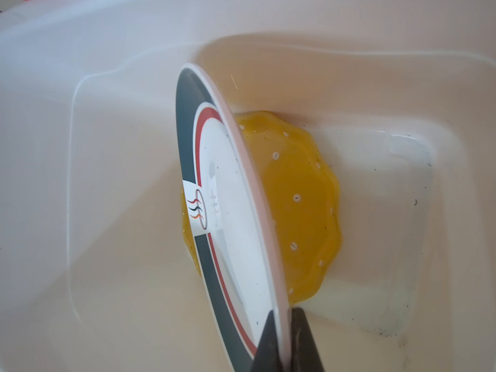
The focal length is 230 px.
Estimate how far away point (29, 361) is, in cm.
17.0
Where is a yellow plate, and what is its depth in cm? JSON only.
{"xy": [302, 206], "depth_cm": 21.6}
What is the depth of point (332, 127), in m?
0.233
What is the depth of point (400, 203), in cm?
21.3
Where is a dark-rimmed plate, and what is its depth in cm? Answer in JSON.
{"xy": [226, 192], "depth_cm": 15.1}
